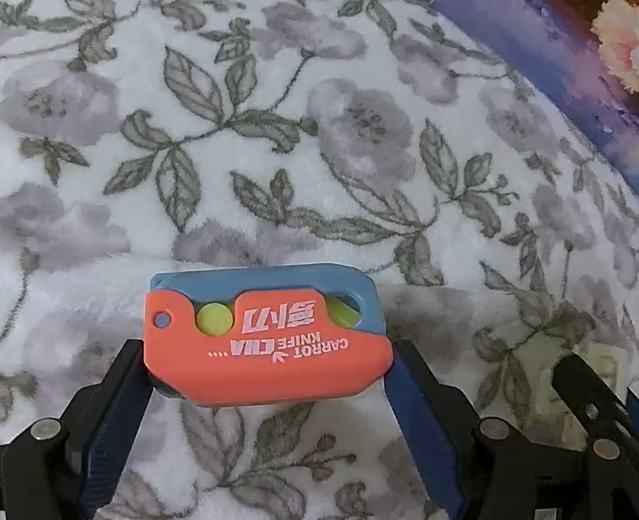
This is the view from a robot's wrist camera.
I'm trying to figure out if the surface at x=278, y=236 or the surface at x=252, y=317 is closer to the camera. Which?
It looks like the surface at x=252, y=317 is nearer.

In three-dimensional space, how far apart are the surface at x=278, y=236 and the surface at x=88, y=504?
About 141 millimeters.

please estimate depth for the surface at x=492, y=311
Roughly 201 millimeters.

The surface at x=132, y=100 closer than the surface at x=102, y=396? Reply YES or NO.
NO.

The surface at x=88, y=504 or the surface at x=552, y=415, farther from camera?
The surface at x=552, y=415.

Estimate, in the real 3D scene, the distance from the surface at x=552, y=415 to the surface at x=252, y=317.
Estimated: 200 millimeters.

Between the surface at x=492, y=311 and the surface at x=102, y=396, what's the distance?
Roughly 183 millimeters.

